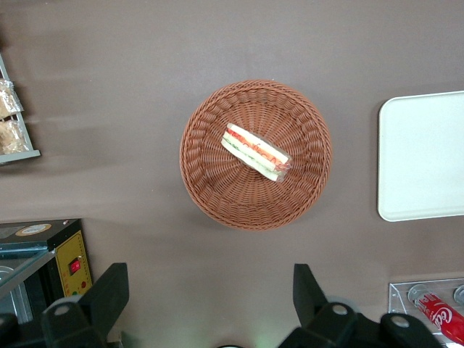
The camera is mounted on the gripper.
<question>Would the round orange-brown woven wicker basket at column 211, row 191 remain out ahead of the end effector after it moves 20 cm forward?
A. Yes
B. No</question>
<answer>A</answer>
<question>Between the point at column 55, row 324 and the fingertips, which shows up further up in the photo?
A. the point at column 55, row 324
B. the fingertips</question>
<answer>B</answer>
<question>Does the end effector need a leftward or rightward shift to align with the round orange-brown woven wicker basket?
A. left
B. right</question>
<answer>A</answer>
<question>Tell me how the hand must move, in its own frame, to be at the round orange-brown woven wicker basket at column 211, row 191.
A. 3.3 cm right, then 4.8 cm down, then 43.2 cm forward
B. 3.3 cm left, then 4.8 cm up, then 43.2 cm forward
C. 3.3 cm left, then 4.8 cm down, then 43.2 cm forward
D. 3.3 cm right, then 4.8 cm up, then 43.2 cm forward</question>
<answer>C</answer>
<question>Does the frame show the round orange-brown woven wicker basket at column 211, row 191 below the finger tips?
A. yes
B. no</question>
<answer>B</answer>
